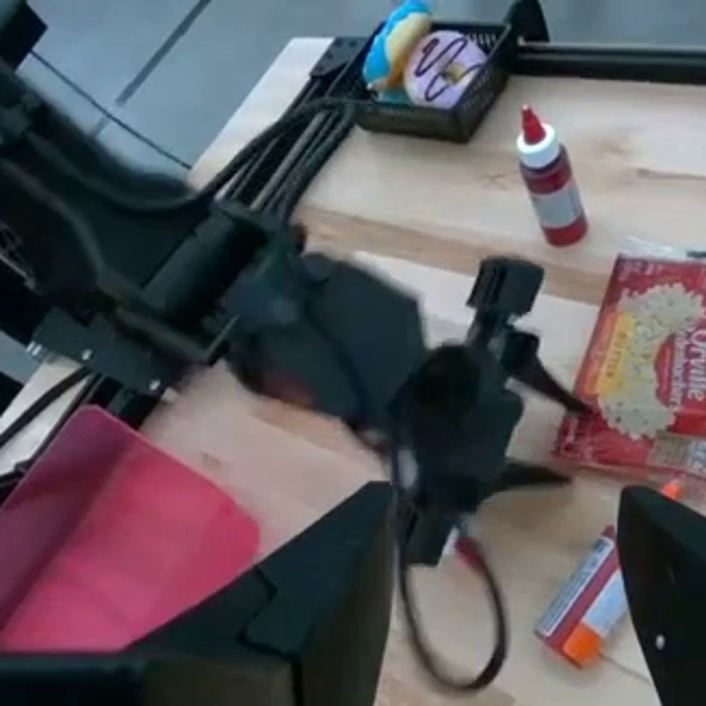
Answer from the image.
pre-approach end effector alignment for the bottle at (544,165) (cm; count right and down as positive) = (5.8, -3.2)
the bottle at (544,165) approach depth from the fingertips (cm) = 41.4
